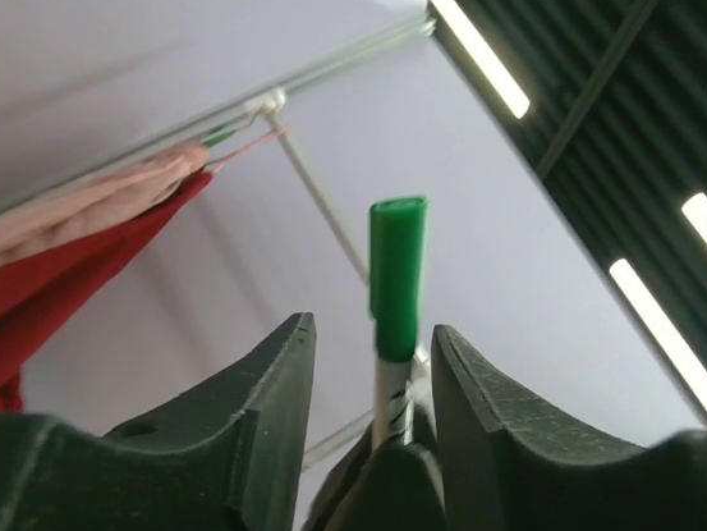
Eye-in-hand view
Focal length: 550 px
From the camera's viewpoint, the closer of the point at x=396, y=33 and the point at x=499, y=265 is the point at x=499, y=265.
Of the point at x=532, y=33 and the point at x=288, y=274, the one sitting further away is the point at x=532, y=33.
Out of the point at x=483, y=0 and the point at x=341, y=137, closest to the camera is the point at x=341, y=137.
